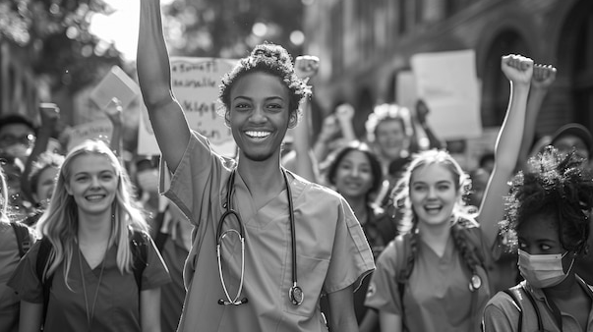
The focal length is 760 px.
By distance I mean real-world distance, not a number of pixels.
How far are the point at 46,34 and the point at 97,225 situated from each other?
6846 mm

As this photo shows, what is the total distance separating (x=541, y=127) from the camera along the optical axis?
12771 mm

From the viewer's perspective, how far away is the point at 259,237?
8.47 feet

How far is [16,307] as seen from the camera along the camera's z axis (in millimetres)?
3633

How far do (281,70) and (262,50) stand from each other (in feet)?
0.37

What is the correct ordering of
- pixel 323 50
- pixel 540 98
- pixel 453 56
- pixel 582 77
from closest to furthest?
pixel 540 98 → pixel 453 56 → pixel 582 77 → pixel 323 50

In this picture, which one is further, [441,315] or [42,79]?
[42,79]

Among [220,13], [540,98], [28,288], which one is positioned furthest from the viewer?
[220,13]

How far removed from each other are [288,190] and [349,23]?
31.4 m

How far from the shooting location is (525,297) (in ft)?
9.17

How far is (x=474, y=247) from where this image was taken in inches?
155

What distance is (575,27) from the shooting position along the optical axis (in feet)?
39.4

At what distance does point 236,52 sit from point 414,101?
18660mm

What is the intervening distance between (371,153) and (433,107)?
2797mm

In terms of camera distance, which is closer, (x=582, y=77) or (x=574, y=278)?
(x=574, y=278)

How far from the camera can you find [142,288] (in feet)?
11.7

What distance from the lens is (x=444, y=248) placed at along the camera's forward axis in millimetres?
4019

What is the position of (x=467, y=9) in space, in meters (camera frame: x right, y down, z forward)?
(3.75, -3.44, 16.55)

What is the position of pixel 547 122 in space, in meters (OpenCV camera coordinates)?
(4.19, -0.73, 12.63)

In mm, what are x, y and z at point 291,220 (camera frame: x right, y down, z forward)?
(-17, 189, 2617)

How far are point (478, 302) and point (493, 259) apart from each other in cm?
39

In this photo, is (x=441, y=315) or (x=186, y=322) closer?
(x=186, y=322)

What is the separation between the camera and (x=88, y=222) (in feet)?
12.2
